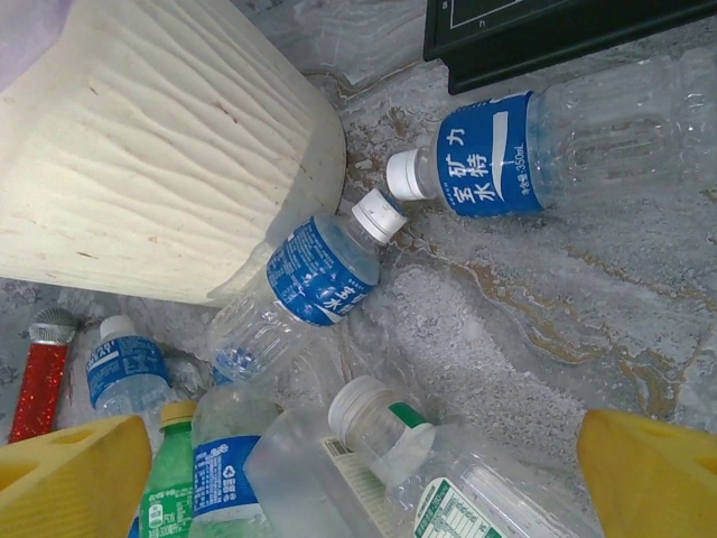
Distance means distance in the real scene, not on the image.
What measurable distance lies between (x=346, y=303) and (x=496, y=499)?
5.54 inches

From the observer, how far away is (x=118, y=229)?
23.6 cm

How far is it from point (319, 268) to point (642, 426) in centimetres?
20.1

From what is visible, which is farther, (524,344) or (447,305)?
(447,305)

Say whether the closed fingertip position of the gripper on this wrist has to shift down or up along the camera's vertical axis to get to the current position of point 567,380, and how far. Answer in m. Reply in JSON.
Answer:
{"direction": "down", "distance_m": 0.022}

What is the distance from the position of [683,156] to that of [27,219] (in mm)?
291

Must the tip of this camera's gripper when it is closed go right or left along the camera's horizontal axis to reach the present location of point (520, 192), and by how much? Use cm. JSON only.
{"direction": "right", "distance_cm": 7.8}

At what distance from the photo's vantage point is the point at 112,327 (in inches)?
16.56

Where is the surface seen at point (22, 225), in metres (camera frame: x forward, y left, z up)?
(0.205, 0.160, 0.021)

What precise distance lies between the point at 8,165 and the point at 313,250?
0.492ft

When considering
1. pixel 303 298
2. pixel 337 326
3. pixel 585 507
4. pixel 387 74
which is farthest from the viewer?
pixel 387 74

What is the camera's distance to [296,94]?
0.306 meters

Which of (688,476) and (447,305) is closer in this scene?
(688,476)

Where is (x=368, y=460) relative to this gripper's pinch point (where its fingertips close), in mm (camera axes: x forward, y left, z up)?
(137, -3, -65)

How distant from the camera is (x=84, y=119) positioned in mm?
195

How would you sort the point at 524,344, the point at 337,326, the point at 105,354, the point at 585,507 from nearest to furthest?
the point at 585,507
the point at 524,344
the point at 337,326
the point at 105,354

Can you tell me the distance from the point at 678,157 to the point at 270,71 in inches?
9.14

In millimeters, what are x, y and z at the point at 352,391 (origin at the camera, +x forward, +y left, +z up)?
(247, 4, -69)

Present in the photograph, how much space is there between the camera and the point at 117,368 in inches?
14.85

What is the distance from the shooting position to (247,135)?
10.39 inches

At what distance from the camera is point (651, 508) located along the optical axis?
0.237 feet

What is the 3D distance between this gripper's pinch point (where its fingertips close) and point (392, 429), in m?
0.142

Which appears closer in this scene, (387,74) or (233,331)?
(233,331)

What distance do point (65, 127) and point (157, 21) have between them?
2.72 inches

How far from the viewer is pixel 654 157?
179 millimetres

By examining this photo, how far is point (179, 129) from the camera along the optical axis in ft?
0.756

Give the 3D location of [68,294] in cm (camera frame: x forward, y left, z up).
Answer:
(60.7, 40.7, -3.5)
